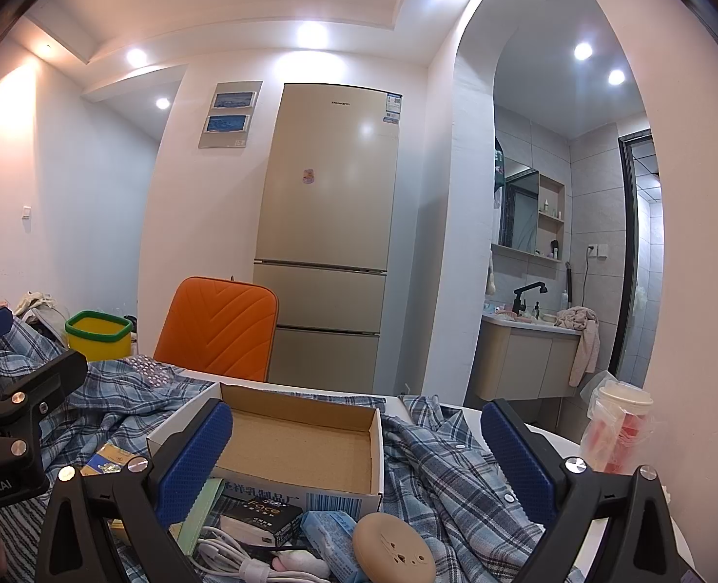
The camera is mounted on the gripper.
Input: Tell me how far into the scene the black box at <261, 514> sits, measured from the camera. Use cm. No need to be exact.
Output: 17 centimetres
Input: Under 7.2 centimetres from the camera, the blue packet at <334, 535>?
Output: no
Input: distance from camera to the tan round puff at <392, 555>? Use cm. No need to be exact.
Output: 14 centimetres
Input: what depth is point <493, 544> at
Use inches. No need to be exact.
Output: 6 inches
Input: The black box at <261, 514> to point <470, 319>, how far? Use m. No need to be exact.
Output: 1.27 metres
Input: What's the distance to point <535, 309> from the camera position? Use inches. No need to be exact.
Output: 69 inches
